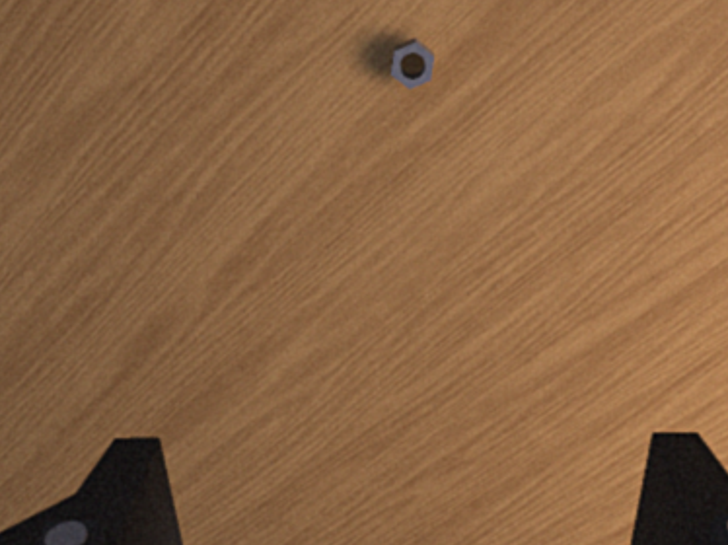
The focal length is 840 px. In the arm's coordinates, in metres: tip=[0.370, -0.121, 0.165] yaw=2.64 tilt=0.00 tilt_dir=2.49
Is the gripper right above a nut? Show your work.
Nut: at (407, 76)
Going straight down, the gripper lands at: (399, 57)
Error right in the picture ~ 0.003 m
Error up in the picture ~ -0.008 m
Picture right, in the arm's axes = (cos(yaw), sin(yaw)) = (cos(2.64), sin(2.64)) = (-0.877, 0.481)
Picture up, in the arm's axes = (-sin(yaw), cos(yaw)) = (-0.481, -0.877)
Move = error right * picture right + error up * picture up = 0.003 * (-0.877, 0.481) + (-0.008) * (-0.481, -0.877) = (0.001, 0.008) m
Goal = tip + move = (0.370, -0.121) + (0.001, 0.008) = (0.371, -0.113) m
Length of the move = sqrt(0.001**2 + 0.008**2) = 0.008 m
Lined up (within 0.02 m)? 0.008 < 0.02, so yes
